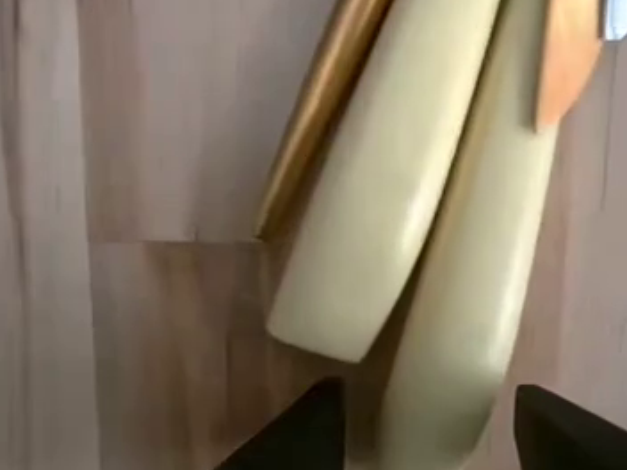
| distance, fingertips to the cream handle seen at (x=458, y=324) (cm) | 2.1 |
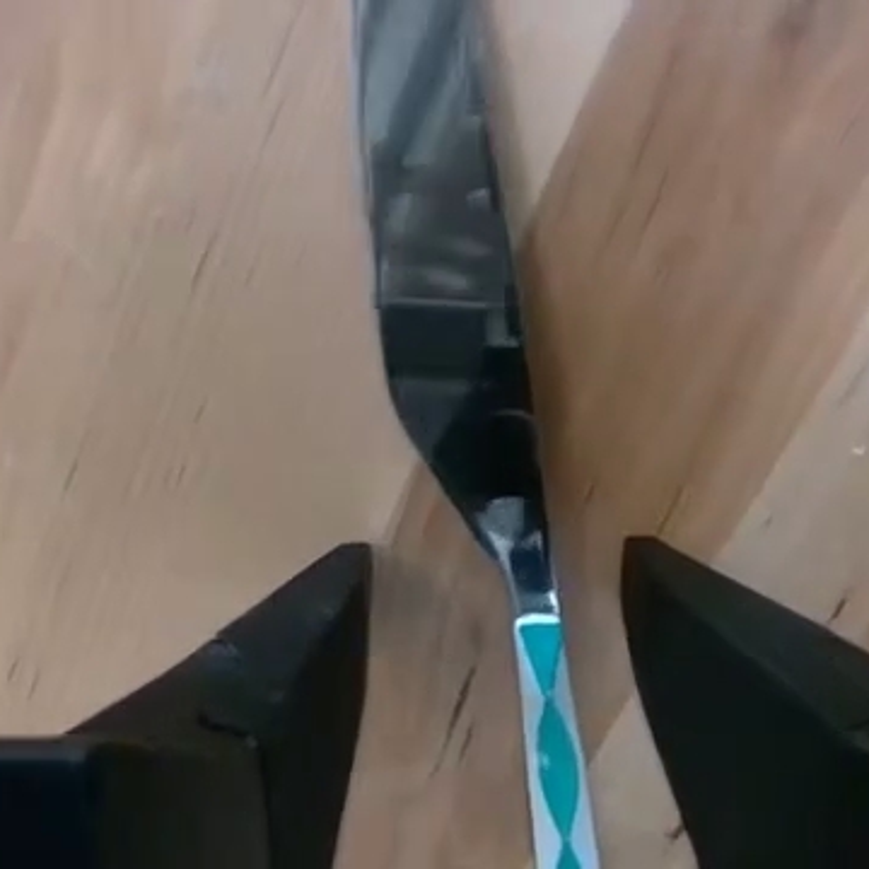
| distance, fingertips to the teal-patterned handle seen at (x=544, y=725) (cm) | 2.0 |
